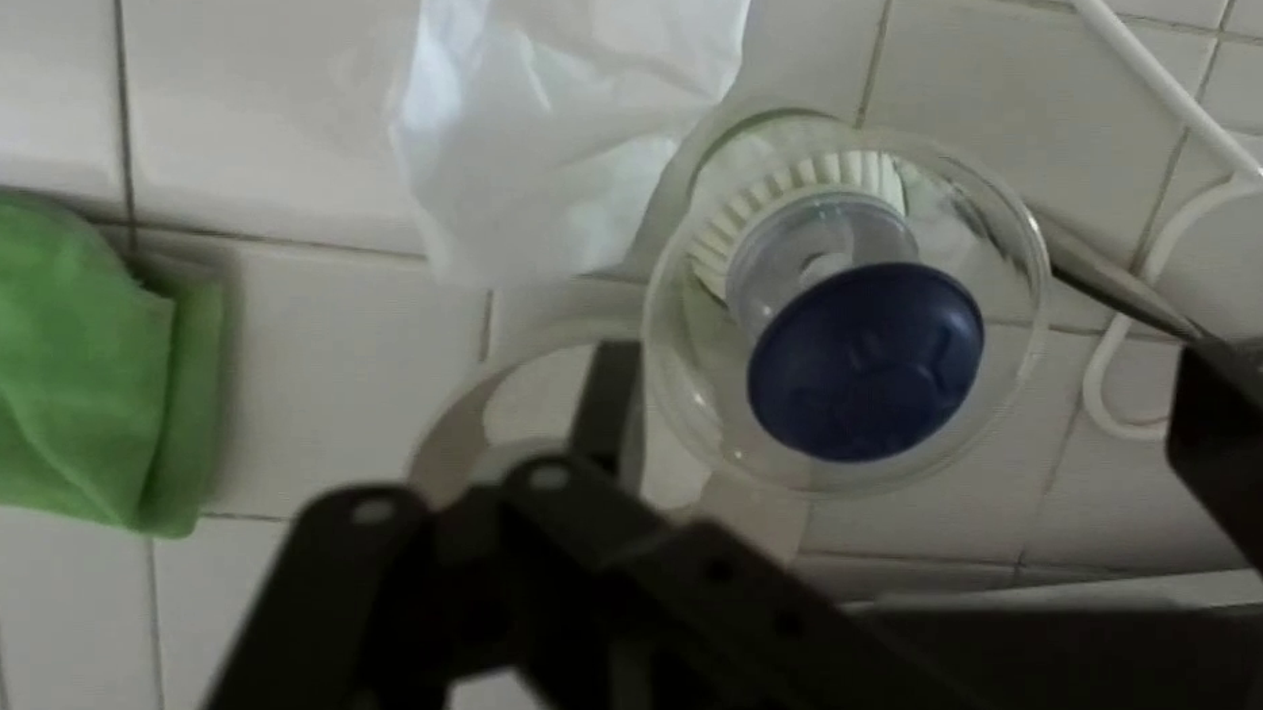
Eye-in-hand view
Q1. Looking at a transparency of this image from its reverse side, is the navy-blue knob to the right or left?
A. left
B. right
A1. A. left

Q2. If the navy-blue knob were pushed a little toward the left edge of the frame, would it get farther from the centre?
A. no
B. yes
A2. A. no

